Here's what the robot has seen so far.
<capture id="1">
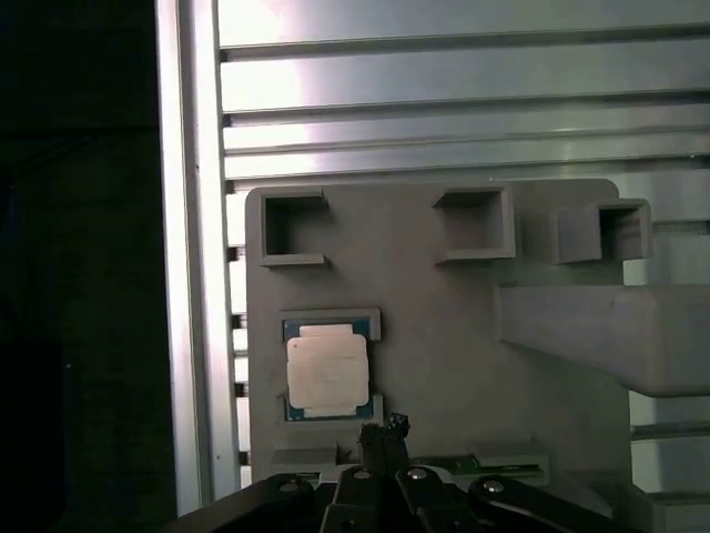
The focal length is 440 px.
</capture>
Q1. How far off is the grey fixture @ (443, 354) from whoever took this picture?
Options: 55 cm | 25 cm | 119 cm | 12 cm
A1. 25 cm

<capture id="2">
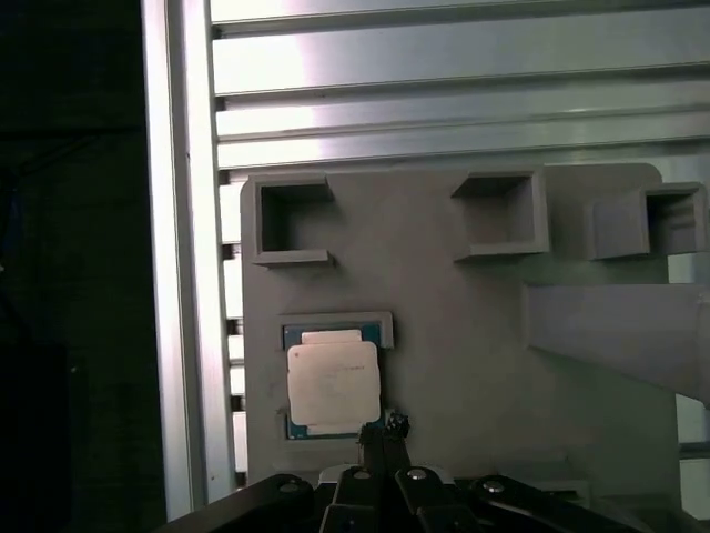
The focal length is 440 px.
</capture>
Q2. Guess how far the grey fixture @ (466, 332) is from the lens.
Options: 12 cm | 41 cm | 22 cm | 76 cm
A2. 22 cm

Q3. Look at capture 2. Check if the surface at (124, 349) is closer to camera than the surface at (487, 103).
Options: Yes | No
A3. No

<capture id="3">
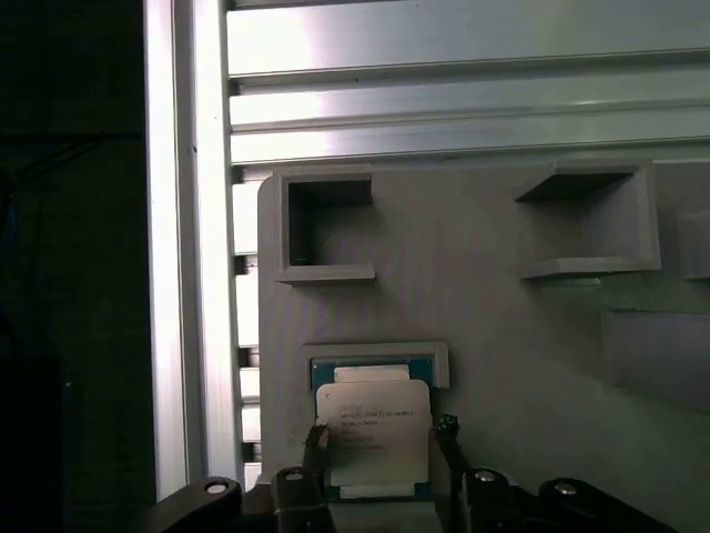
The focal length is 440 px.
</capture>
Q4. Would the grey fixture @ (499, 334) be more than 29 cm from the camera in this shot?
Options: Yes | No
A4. No

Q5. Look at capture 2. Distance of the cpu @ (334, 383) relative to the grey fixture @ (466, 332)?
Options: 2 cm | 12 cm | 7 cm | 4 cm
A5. 7 cm

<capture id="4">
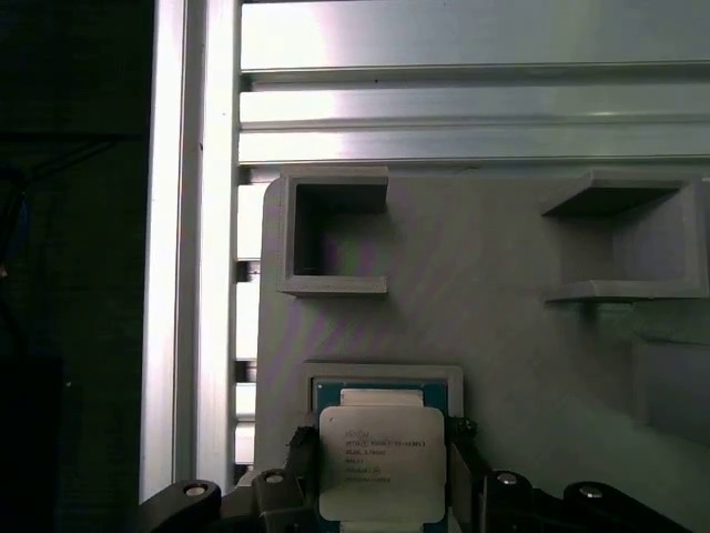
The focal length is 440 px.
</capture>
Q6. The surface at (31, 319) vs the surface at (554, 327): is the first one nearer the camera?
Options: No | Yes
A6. No

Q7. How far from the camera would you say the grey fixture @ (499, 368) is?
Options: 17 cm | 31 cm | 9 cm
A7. 17 cm

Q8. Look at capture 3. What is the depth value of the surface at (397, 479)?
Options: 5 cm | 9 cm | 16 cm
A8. 16 cm

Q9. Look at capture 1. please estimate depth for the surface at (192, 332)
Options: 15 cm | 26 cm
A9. 26 cm

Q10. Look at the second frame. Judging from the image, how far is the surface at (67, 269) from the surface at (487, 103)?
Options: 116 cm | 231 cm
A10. 116 cm

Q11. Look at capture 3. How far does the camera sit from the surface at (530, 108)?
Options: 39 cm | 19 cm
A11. 19 cm

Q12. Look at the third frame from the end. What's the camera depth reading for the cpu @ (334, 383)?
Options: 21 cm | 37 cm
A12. 21 cm

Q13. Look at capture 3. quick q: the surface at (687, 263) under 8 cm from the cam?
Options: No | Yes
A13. No

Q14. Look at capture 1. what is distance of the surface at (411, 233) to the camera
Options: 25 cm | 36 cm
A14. 25 cm

